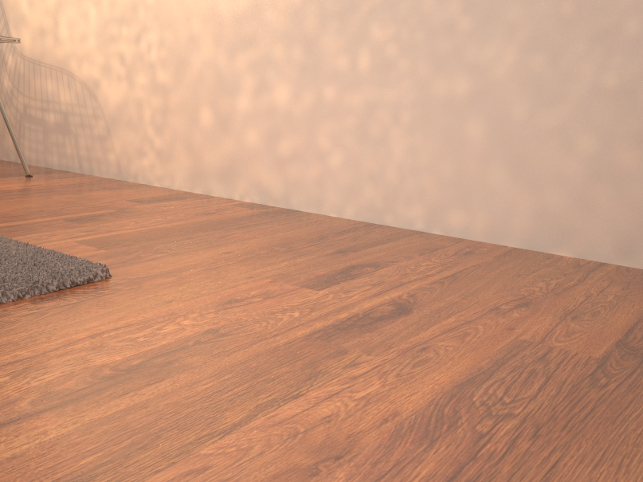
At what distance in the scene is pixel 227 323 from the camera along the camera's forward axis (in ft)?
3.56

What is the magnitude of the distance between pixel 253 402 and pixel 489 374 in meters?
0.34

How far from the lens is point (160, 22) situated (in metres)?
2.39

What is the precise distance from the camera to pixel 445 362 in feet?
3.22

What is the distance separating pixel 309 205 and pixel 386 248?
1.62 feet

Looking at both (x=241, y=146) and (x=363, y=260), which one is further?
(x=241, y=146)

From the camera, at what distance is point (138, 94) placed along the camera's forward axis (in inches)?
98.1

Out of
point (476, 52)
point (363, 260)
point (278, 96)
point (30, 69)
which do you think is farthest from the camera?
point (30, 69)

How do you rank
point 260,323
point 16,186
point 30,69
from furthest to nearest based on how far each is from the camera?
point 30,69 → point 16,186 → point 260,323

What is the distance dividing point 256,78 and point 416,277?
1.02 metres

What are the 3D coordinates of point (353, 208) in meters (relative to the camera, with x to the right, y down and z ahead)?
(0.09, -0.09, 2.06)

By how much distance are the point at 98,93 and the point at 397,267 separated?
5.16ft

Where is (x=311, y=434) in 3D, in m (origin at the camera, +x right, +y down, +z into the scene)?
(-0.01, 0.21, 0.74)

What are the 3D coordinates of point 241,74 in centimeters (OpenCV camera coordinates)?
(-25, -51, 223)

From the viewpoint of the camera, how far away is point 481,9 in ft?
5.87

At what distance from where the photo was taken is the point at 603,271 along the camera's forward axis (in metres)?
1.61

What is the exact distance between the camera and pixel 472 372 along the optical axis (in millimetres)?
951

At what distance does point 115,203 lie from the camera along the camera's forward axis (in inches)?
83.0

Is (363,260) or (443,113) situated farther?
(443,113)

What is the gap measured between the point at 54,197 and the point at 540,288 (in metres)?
1.47

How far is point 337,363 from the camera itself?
950mm

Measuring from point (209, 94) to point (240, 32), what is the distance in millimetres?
222

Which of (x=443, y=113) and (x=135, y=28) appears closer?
(x=443, y=113)
